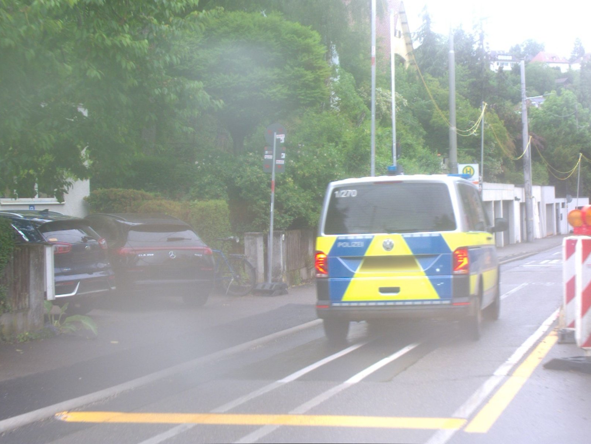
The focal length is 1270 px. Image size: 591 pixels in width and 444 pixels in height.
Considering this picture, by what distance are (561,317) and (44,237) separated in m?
7.30

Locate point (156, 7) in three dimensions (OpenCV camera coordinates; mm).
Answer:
(-1531, -2334, 13906)

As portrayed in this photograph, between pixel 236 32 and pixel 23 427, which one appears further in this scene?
pixel 236 32

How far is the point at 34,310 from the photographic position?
14631 millimetres

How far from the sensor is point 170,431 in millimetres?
9124

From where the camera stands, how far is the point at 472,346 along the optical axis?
13849mm

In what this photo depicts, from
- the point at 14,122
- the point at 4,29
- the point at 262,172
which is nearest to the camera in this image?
the point at 4,29

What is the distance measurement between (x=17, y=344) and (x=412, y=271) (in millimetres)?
4465

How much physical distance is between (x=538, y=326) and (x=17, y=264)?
688cm

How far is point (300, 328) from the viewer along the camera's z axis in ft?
54.7

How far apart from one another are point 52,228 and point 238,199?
27.1 feet

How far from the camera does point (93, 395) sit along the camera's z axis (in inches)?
423

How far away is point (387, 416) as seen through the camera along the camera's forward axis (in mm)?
9588

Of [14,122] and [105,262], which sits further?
[105,262]

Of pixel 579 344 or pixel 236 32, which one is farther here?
pixel 236 32

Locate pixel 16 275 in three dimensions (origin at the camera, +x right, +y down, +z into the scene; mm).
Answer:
(-3147, 594, 14283)

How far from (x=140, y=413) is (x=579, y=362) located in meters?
6.14

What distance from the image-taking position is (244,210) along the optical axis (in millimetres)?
26360

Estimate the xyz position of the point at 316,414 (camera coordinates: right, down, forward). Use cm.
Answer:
(16, 147, 977)

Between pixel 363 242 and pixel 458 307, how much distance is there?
124 cm

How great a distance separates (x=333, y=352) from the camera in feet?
45.8

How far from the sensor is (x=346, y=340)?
1391cm

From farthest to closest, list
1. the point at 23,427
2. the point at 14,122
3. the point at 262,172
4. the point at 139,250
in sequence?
the point at 262,172 → the point at 139,250 → the point at 14,122 → the point at 23,427
